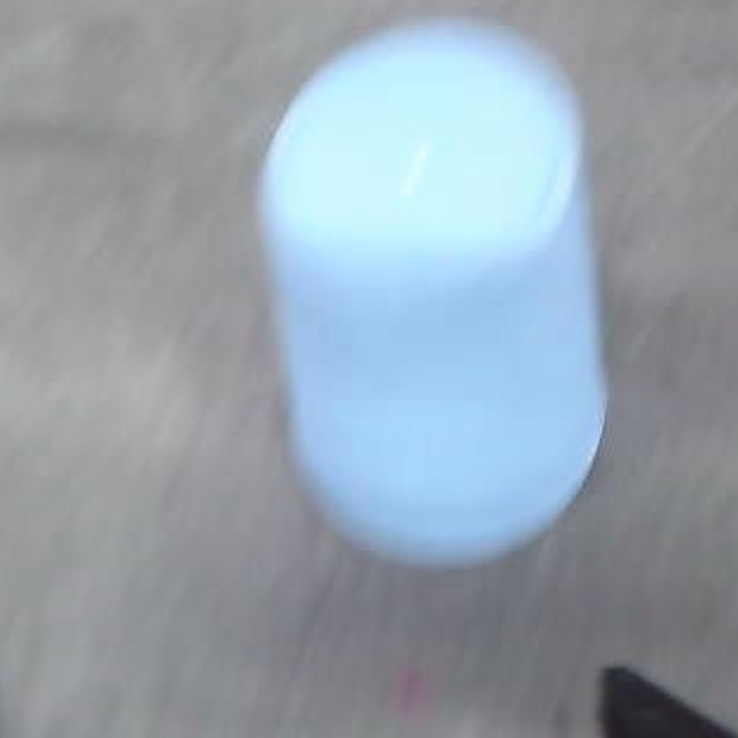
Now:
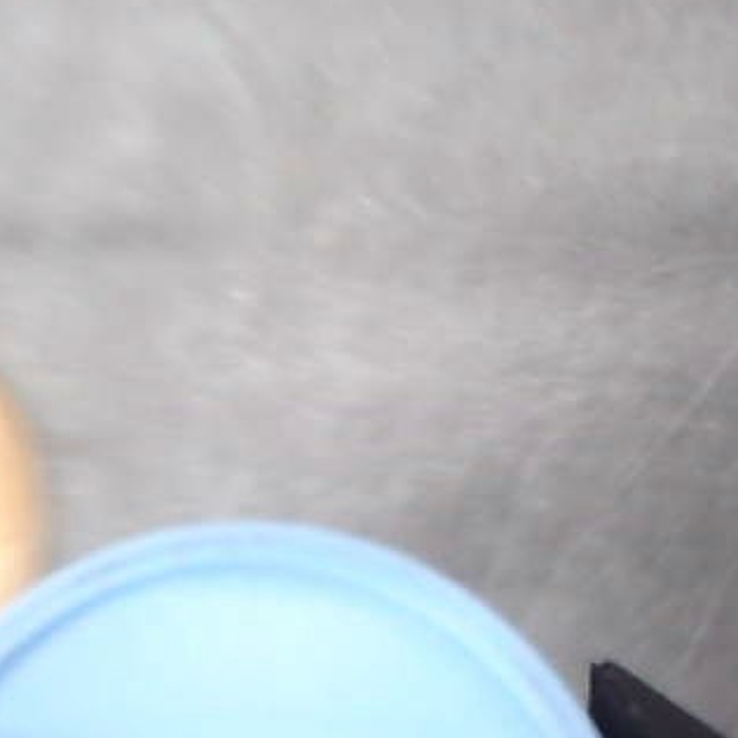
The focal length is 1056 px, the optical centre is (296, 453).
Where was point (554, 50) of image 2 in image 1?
[437, 4]
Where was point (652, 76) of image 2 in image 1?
[521, 32]
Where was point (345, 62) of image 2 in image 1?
out of view
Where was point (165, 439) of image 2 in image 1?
[81, 323]
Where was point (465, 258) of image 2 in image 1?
hidden
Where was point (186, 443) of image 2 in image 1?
[103, 327]
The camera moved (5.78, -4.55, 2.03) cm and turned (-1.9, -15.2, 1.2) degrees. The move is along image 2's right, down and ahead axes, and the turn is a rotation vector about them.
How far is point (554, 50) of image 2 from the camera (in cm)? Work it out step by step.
Same point in image 1: (437, 4)
Lens distortion: small
With the camera's turn undone = (437, 4) rotated by (1.9, 15.2, -1.2) degrees = (734, -80)
Disparity in x = 734 − 554 = 180 px
Pixels from centre = 734 − 296 = 438 px
Depth = (focal length × move right − pixels from centre × move ahead) ÷ disparity = (1056 × 5.78 − 438 × 2.03) ÷ 180 = (6103.68 − 889.14) ÷ 180 = 5214.54 ÷ 180 = 29.0 cm
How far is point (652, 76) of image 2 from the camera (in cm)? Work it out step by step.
Same point in image 1: (521, 32)
Lens distortion: small
With the camera's turn undone = (521, 32) rotated by (1.9, 15.2, -1.2) degrees = (835, -62)
Disparity in x = 835 − 652 = 183 px
Pixels from centre = 835 − 296 = 539 px
Depth = (focal length × move right − pixels from centre × move ahead) ÷ disparity = (1056 × 5.78 − 539 × 2.03) ÷ 183 = (6103.68 − 1094.17) ÷ 183 = 5009.51 ÷ 183 = 27.4 cm
